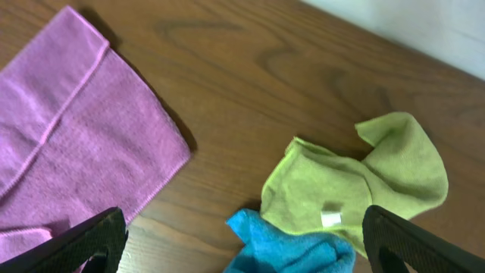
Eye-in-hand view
> robot gripper, avoid the blue cloth seen at (276,251): which vertical image direction?
up
> Which way should someone move the small white tag so it appears centred left-to-right in the photo, with the camera unchanged?
left
> Are the jaws located right of the blue cloth seen at (276,251) in this frame? (yes/no)
no
